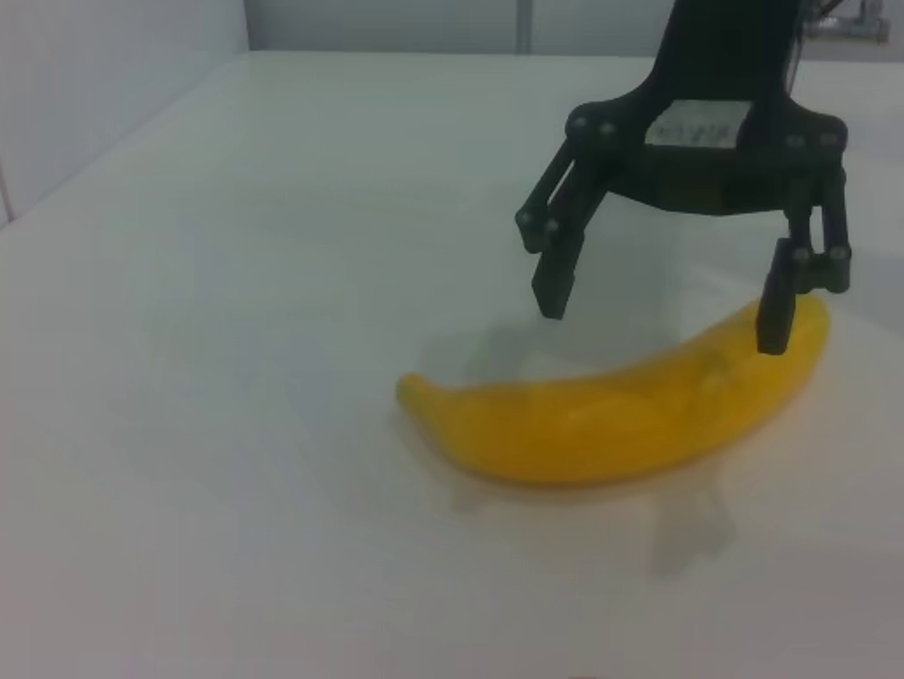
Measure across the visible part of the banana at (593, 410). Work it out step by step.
Actual size ≈ 15.7 cm
Endpoints: (437, 444), (815, 364)
Size in pixels = √((815 − 437)² + (444 − 364)²) = 386 px
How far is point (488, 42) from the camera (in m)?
0.88
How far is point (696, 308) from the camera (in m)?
0.49
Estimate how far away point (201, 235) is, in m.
0.60
